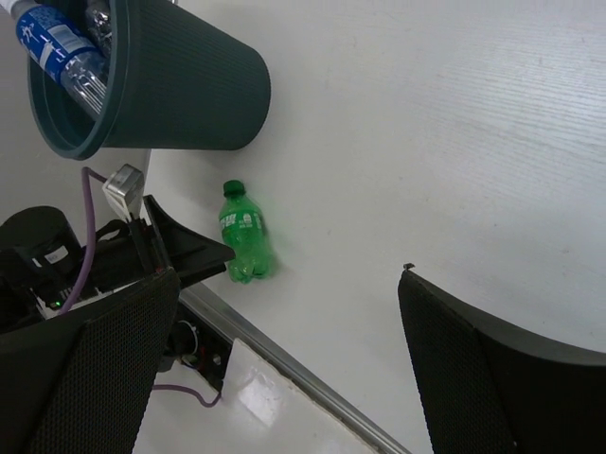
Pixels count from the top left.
Laterally, the bottle at pixel (240, 218) lies away from the gripper tips by 8.8 centimeters left.
The axial distance from the jaws to the white-red-blue label is 34.2 centimeters.
Only counting the approach direction, the bottle at pixel (240, 218) is forward of the fingertip plane by 28.1 centimeters.
The sideways correction needed to align the end effector with the white-red-blue label is 27.8 centimeters left.
